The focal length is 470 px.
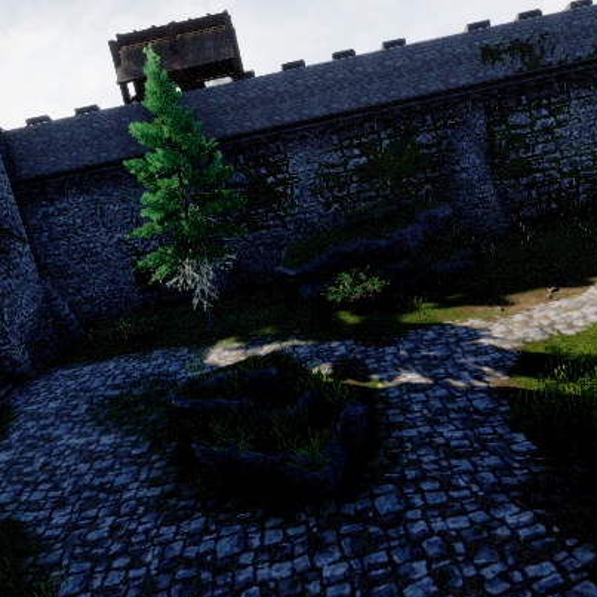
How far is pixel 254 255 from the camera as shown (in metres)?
25.7

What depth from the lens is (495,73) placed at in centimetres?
2285

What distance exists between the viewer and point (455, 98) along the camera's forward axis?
2324cm

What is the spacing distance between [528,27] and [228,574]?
25.9 meters

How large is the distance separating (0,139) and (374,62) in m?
19.2

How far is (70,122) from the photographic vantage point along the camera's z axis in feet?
74.0

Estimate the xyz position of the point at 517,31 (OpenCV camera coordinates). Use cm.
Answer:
(1087, -1327, 2228)

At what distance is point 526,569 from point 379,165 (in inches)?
821

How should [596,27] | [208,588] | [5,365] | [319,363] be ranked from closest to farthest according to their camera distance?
[208,588] → [319,363] → [5,365] → [596,27]

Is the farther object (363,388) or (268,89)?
(268,89)

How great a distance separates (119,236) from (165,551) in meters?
19.3

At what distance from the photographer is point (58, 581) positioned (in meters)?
8.82

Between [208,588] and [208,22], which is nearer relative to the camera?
[208,588]

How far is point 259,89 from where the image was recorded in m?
22.5

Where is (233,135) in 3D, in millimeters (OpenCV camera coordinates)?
(-3322, -8347, 23107)

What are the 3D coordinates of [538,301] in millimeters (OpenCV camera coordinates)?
(7965, -11, 16169)

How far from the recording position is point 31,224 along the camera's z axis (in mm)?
24570

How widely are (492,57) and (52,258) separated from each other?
25.2 metres

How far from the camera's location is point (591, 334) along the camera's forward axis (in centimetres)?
1346

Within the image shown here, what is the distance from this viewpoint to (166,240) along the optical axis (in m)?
25.2

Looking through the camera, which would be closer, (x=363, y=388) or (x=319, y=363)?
(x=363, y=388)

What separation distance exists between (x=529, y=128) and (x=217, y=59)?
16563 millimetres

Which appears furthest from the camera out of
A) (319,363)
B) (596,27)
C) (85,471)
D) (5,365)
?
(596,27)
